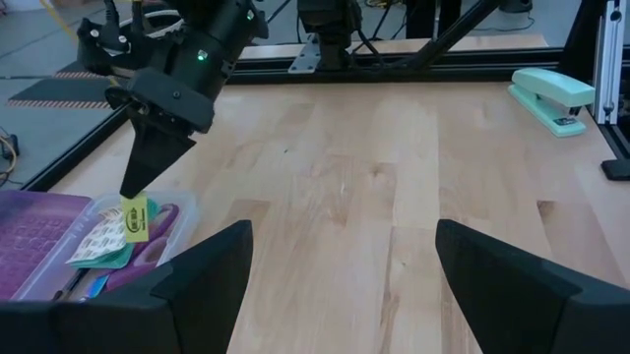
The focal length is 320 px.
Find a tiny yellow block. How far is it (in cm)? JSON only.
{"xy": [135, 216], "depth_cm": 29.7}
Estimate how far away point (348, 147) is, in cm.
43.5
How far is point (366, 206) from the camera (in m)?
0.35
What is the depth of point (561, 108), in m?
0.41
